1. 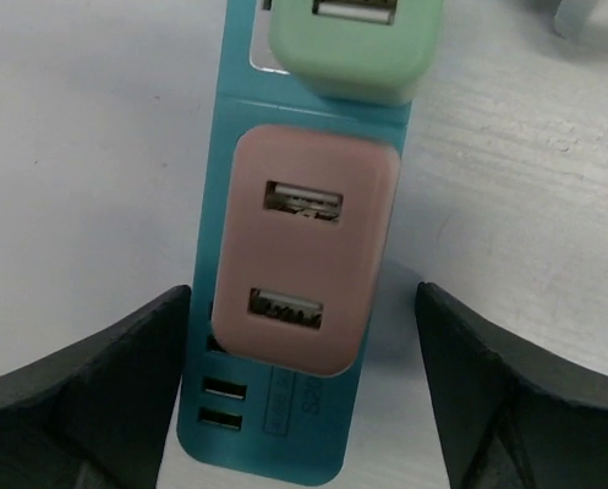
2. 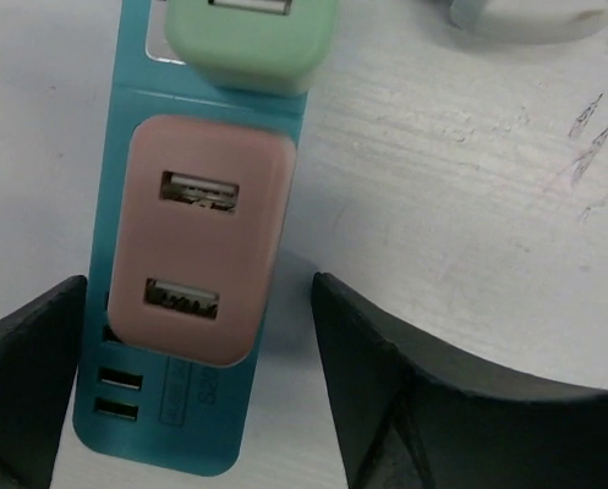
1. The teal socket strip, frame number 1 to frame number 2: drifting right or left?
left
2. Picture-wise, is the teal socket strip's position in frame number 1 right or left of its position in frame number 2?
right
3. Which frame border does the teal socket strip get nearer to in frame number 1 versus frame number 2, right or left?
right
